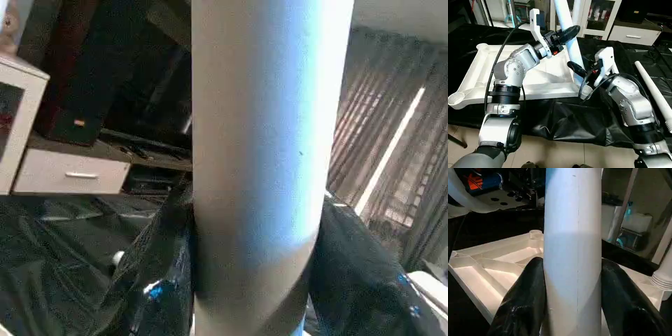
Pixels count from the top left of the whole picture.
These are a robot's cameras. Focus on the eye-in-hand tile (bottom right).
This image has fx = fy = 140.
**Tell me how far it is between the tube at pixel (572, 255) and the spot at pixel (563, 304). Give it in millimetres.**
Somewhere around 28 millimetres.

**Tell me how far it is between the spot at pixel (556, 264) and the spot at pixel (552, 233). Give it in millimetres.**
Somewhere around 20 millimetres.

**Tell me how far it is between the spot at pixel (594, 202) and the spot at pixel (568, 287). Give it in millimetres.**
Somewhere around 55 millimetres.

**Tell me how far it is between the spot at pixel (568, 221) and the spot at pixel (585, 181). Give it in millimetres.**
Somewhere around 28 millimetres.

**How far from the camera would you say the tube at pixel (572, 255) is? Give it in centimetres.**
7.9 centimetres.

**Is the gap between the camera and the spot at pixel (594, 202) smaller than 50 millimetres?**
no

